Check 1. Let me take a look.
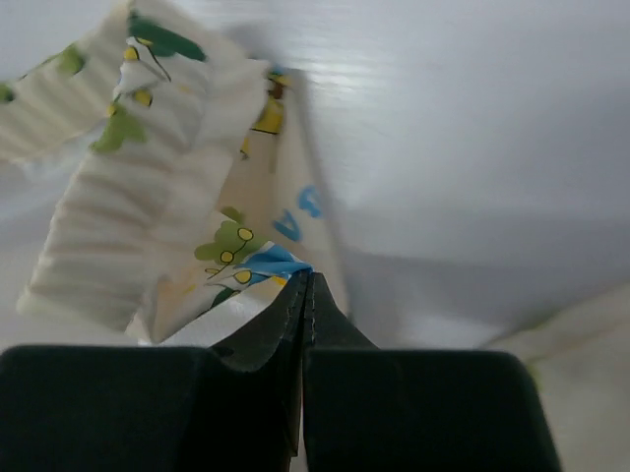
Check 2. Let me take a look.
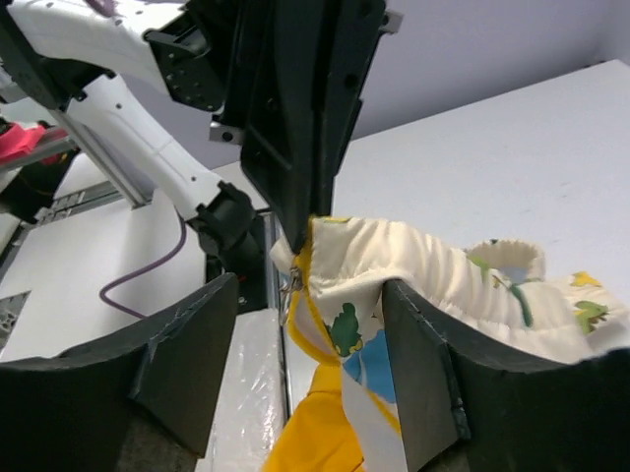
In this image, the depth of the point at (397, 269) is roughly 14.6 centimeters.
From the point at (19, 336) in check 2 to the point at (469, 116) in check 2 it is 91.7 centimeters.
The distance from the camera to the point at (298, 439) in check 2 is 39.5 centimeters.
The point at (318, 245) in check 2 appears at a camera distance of 15.3 centimeters.
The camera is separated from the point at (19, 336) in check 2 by 67.6 centimeters.
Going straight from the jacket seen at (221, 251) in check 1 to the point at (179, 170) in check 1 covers 3.3 centimeters.
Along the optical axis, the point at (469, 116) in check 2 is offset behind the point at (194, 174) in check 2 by 21.9 centimeters.
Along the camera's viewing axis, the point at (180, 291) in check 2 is 64.6 centimeters out.
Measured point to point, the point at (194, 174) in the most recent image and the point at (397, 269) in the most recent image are 43.1 centimeters apart.
